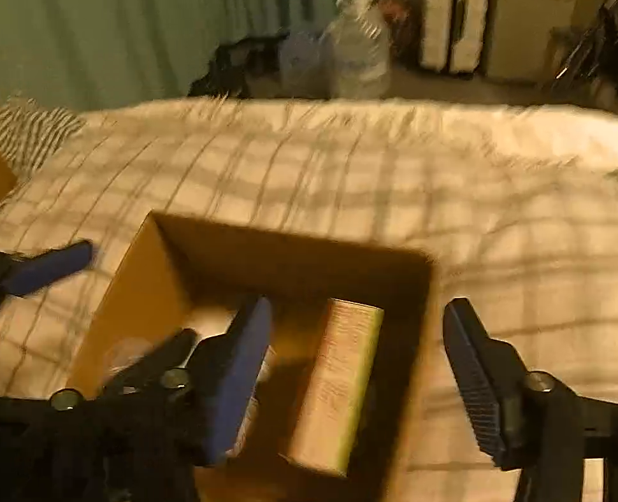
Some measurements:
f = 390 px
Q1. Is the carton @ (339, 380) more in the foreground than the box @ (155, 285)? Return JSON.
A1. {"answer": true}

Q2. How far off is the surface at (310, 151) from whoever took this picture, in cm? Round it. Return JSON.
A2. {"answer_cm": 46}

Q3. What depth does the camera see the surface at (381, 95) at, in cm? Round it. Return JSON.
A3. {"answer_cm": 161}

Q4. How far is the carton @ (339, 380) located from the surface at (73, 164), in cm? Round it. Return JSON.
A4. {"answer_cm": 48}

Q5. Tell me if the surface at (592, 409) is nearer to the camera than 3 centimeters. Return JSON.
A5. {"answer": false}

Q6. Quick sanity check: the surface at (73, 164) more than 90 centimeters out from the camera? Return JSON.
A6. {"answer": false}

